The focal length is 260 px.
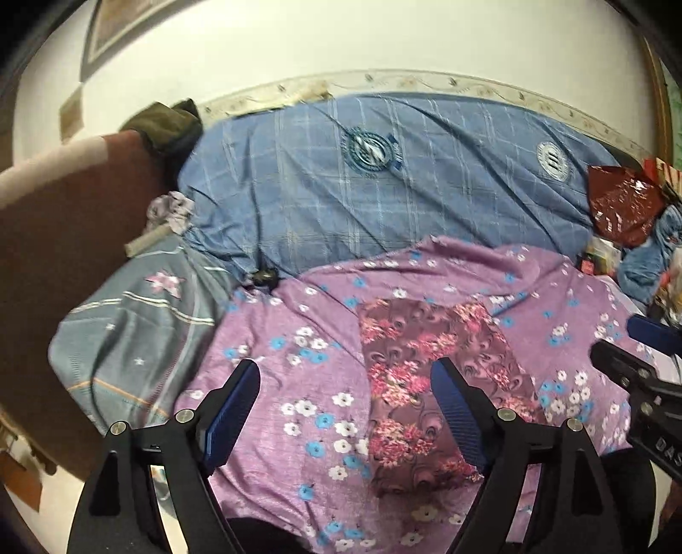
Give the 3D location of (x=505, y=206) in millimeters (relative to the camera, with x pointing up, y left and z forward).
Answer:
(215, -405, 550)

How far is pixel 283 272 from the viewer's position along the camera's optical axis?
632mm

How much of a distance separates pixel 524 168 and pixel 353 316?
594 mm

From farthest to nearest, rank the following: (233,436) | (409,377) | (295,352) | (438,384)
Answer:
(295,352) > (409,377) > (438,384) > (233,436)

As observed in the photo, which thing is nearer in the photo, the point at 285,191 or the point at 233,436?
the point at 233,436

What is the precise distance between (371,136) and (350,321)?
0.438 meters

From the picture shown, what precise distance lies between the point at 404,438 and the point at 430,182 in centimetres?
54.0

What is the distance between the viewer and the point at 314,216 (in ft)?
1.954

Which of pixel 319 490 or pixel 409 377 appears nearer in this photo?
pixel 319 490

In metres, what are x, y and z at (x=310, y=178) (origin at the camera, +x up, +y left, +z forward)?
(0.268, 0.083, 0.581)

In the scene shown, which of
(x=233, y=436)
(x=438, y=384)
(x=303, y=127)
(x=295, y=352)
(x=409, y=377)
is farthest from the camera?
(x=303, y=127)

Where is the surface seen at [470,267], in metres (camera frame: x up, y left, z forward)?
(0.053, -0.286, 0.547)

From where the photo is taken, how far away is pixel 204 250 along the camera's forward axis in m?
0.592

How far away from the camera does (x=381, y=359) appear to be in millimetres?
317

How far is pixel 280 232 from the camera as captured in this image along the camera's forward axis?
60.5cm

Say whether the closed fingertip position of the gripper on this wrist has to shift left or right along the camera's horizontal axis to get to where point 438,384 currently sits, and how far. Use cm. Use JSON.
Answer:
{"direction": "right", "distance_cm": 4.2}

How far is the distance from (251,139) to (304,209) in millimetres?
248

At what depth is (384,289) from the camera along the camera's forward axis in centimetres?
53.2

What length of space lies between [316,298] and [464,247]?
340 mm

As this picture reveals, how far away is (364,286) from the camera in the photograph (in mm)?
548

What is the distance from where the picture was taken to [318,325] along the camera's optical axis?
0.447 meters

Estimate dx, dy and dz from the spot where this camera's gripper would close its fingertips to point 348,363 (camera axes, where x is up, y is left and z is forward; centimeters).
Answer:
(-7.2, -0.5, 24.6)

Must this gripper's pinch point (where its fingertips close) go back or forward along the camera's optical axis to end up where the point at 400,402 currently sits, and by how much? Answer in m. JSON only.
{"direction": "forward", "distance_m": 0.142}

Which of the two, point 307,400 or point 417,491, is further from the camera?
point 307,400

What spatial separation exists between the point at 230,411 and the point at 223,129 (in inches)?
29.80

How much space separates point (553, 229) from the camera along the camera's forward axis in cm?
54.5

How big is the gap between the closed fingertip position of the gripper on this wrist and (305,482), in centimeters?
20.9
